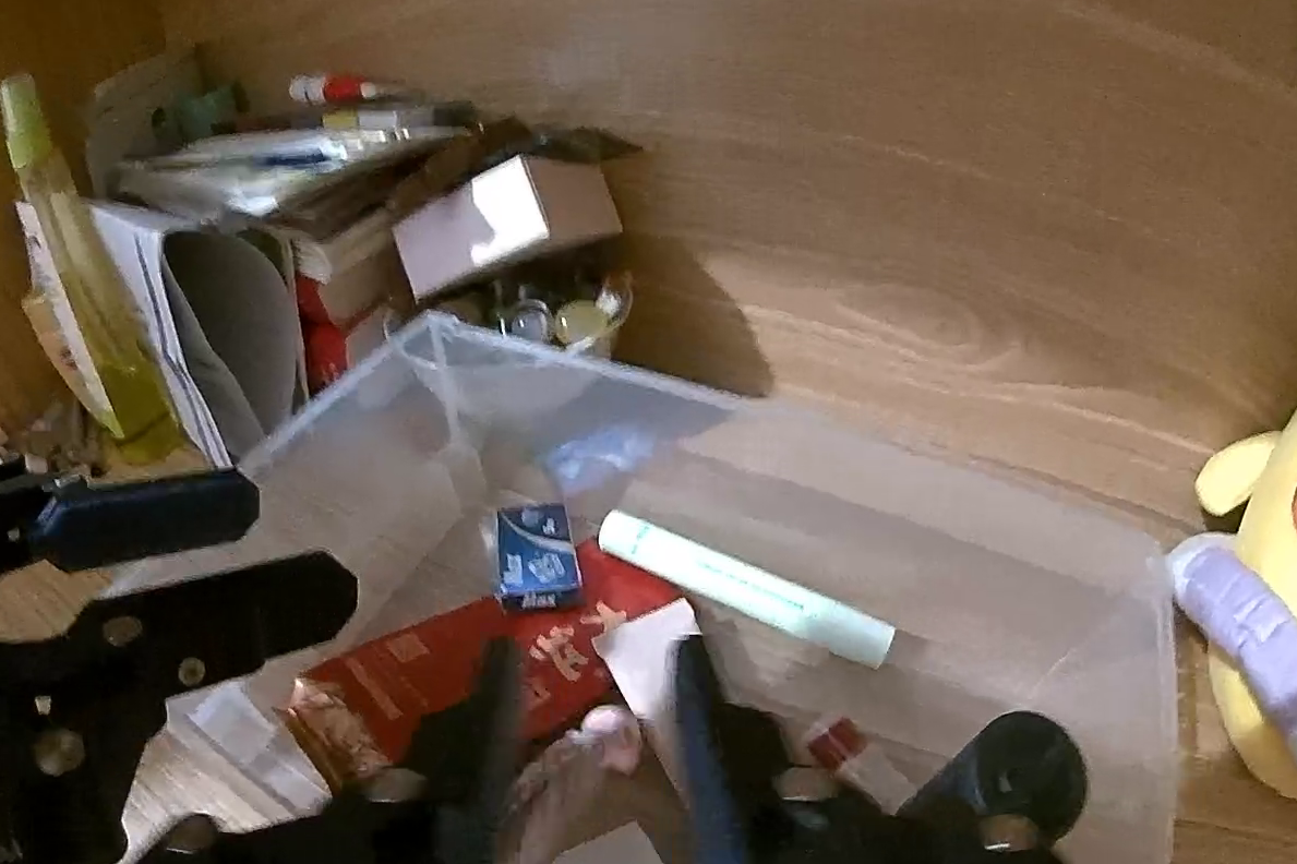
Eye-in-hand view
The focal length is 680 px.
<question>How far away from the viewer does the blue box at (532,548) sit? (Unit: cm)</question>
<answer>Roughly 23.5 centimetres</answer>
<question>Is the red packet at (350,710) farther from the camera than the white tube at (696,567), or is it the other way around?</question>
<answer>The white tube</answer>
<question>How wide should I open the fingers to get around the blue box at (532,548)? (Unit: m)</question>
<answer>Roughly 0.028 metres</answer>
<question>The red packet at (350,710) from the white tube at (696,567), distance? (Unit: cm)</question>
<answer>Roughly 11.9 centimetres</answer>
